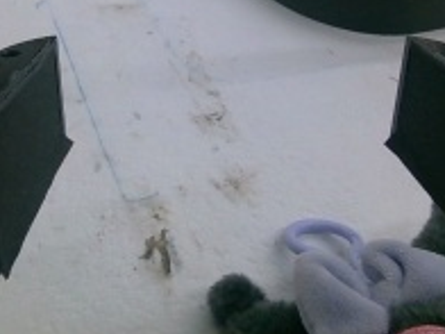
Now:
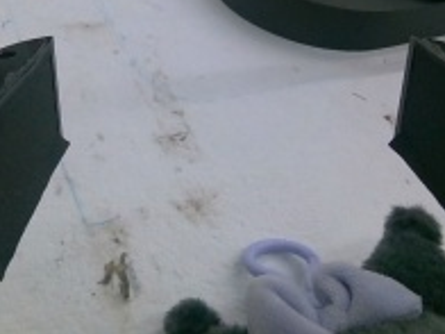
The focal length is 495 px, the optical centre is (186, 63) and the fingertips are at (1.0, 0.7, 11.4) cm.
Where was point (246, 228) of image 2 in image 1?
[285, 207]
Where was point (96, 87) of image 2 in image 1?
[131, 67]
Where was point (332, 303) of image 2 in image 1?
[385, 278]
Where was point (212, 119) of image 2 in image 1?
[248, 100]
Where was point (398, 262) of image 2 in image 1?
out of view
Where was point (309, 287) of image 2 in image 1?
[356, 265]
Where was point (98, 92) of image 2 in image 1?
[134, 72]
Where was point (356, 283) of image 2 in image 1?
[409, 260]
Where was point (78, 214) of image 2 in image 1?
[117, 191]
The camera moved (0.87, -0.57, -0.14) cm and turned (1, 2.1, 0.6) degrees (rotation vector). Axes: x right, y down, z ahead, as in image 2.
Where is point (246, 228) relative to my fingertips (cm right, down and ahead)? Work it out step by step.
Same point in image 1: (285, 207)
Lens distortion: small
With the camera's turn undone = (285, 207) rotated by (-1, -2.1, -0.6) degrees = (268, 214)
Shift in x = 268 - 246 = 22 px
Pixels from centre = 268 - 186 = 82 px
Depth = (focal length · move right - pixels from centre · move ahead) / shift = (495 · 0.87 - 82 · (-0.14)) / 22 = (430.65 - (-11.48)) / 22 = 442.13 / 22 = 20.1 cm
Right of the camera = (x - centre x) · depth / focal length = (246 - 186) · 20.1 / 495 = 2.4 cm
Down from the camera = (y - centre y) · depth / focal length = (228 - 63) · 20.1 / 495 = 6.7 cm
From the fingertips = (right, down, depth) - fingertips = (2.4, 6.7, 20.1) - (1.0, 0.7, 11.4) = (1.4, 6.0, 8.7) cm
Between the fingers? no
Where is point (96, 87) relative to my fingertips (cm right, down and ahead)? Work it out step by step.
Same point in image 1: (131, 67)
Lens distortion: small
With the camera's turn undone = (131, 67) rotated by (-1, -2.1, -0.6) degrees = (113, 76)
Shift in x = 113 - 96 = 17 px
Pixels from centre = 113 - 186 = -73 px
Depth = (focal length · move right - pixels from centre · move ahead) / shift = (495 · 0.87 - (-73) · (-0.14)) / 17 = (430.65 - 10.22) / 17 = 420.43 / 17 = 24.7 cm
Right of the camera = (x - centre x) · depth / focal length = (96 - 186) · 24.7 / 495 = -4.5 cm
Down from the camera = (y - centre y) · depth / focal length = (87 - 63) · 24.7 / 495 = 1.2 cm
From the fingertips = (right, down, depth) - fingertips = (-4.5, 1.2, 24.7) - (1.0, 0.7, 11.4) = (-5.5, 0.5, 13.3) cm
Between the fingers? no
